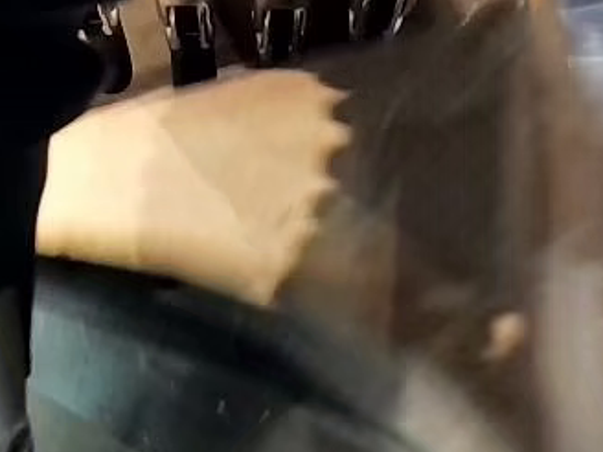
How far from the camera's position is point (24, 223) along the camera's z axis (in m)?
0.059

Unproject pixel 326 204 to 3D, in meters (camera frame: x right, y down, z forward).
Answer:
(0.005, -0.004, 0.114)

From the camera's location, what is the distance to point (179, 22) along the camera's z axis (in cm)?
11.4

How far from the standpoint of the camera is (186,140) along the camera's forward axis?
12.0 cm

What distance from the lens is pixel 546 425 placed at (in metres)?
0.092

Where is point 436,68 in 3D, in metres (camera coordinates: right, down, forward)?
(0.029, -0.034, 0.125)

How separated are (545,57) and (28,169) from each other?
0.380 feet

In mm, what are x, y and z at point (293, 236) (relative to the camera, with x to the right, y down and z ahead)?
(-2, 2, 112)

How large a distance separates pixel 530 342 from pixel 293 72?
7.2 centimetres

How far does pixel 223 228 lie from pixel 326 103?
0.036m

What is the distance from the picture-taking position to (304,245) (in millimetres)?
112

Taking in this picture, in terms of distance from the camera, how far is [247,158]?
0.118 m

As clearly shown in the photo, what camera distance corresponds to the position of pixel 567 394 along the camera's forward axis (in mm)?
107

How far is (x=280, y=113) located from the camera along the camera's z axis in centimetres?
12.3

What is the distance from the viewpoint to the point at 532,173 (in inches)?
4.62
